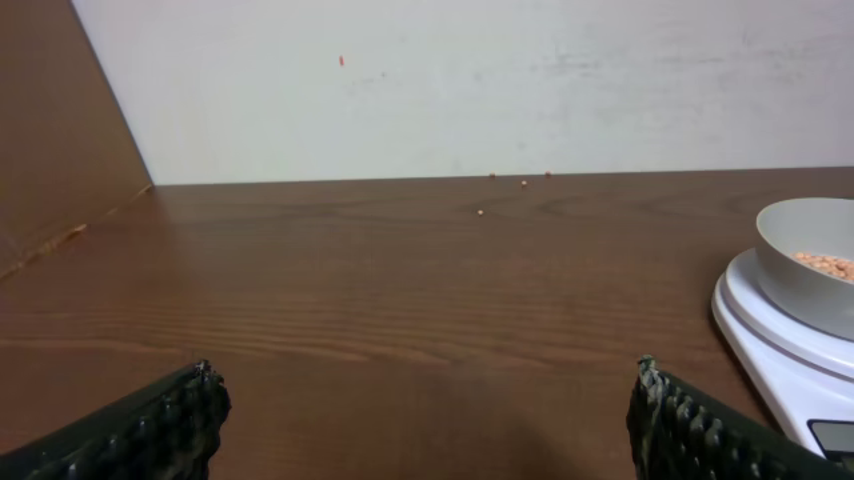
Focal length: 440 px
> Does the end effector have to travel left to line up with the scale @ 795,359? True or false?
false
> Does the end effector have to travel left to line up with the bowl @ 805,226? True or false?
false
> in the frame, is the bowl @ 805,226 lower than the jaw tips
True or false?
false
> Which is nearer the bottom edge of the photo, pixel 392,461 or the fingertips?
pixel 392,461
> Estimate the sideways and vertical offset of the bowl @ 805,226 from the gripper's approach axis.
right: 10.9 in / down: 2.2 in
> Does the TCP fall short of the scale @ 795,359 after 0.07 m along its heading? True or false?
true
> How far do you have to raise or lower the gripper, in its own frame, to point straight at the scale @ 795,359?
down: 4.3 in
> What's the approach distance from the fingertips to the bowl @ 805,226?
8.6 in
